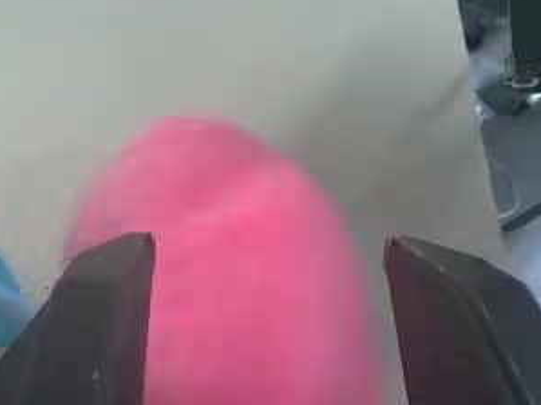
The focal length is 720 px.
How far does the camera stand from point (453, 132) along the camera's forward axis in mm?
287

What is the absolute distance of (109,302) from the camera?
0.076 metres

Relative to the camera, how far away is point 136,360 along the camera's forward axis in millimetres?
89

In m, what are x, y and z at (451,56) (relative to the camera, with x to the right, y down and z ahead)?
(0.080, -0.065, 0.325)

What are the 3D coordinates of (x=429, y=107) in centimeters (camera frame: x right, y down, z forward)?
(6.3, -3.8, 29.1)

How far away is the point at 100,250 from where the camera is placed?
9.3cm

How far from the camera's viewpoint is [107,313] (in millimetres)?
74

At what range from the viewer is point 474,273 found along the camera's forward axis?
3.28 inches

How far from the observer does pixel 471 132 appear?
0.959 ft

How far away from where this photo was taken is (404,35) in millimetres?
319

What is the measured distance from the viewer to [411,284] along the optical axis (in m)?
0.097

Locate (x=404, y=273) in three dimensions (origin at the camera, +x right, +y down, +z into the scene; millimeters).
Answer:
(18, 10, 101)
